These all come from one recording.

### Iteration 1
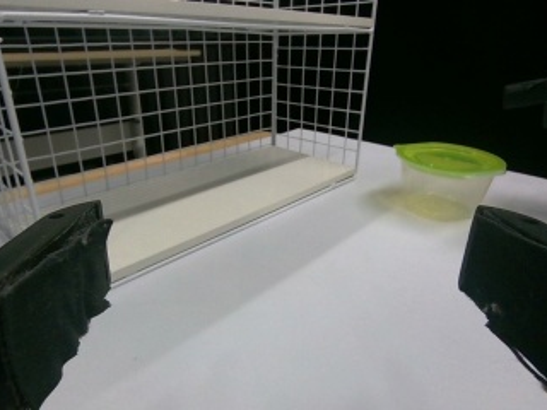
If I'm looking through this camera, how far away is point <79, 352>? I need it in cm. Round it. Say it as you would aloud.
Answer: twenty-two centimetres

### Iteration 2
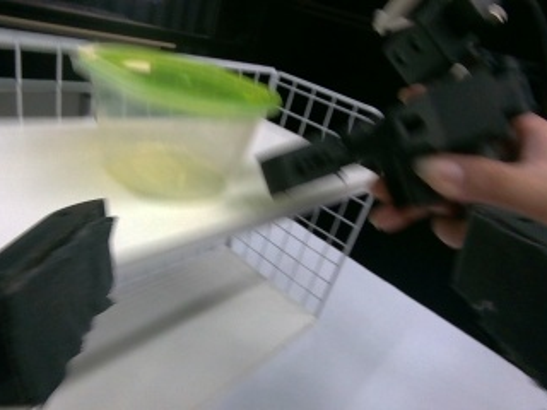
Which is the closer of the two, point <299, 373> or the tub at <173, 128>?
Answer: the tub at <173, 128>
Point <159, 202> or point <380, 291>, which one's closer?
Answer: point <159, 202>
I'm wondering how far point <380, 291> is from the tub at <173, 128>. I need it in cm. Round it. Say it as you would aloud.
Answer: forty-five centimetres
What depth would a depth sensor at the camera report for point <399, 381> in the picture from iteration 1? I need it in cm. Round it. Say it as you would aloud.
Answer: twenty-two centimetres
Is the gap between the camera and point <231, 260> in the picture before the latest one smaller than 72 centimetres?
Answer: yep
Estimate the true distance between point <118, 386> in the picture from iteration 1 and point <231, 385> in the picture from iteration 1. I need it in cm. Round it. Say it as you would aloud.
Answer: six centimetres
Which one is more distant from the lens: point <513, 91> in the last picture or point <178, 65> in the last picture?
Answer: point <178, 65> in the last picture
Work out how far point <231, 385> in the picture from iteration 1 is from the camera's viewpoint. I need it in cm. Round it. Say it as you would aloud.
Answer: twenty-one centimetres
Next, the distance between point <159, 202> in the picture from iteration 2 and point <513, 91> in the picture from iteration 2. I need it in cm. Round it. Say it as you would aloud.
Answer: eighteen centimetres
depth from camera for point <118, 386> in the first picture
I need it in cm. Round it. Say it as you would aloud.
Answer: twenty centimetres
